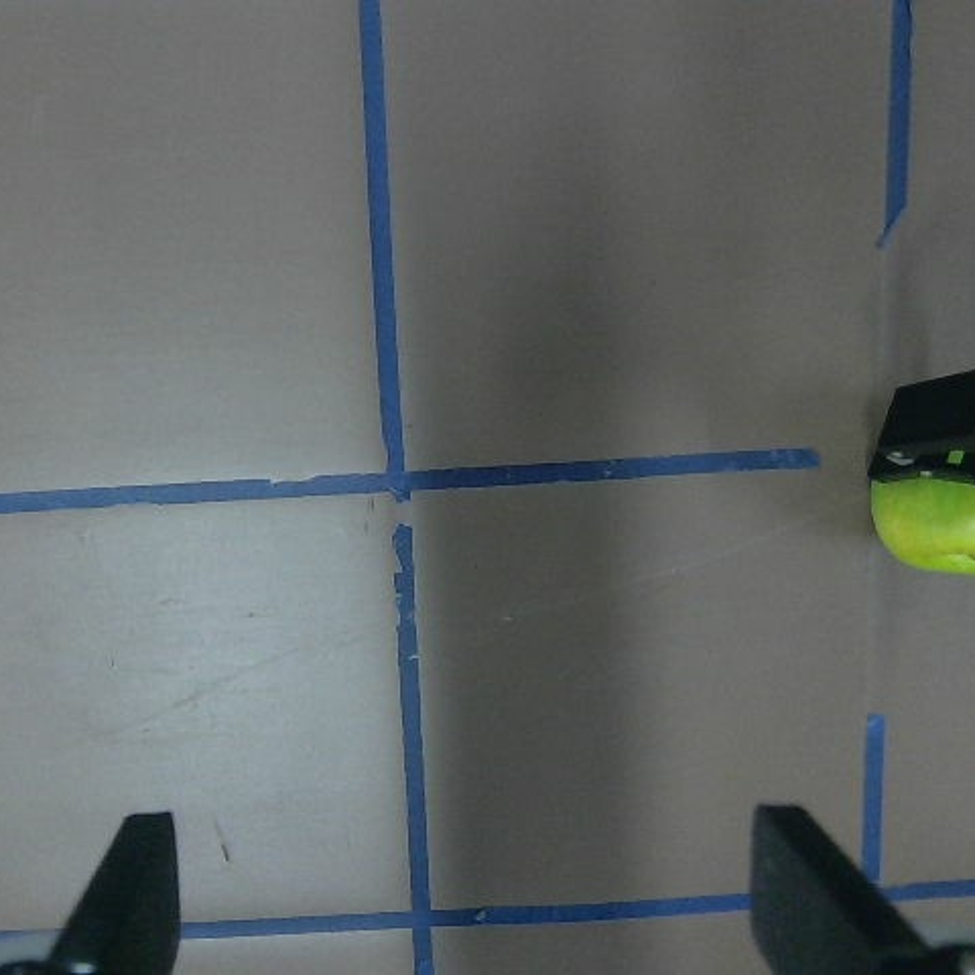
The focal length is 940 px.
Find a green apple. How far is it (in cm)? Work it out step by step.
Position in the image: (941, 527)
Edge pixels: (950, 482), (950, 571)
Size in the image = 571 − 482 = 89 px
Real size ≈ 3.9 cm
Depth = focal length × real size ÷ size in the image = 940 × 3.9 ÷ 89 = 41.2 cm
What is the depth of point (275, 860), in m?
0.50
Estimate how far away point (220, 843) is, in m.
0.50
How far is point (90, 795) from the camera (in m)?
0.49
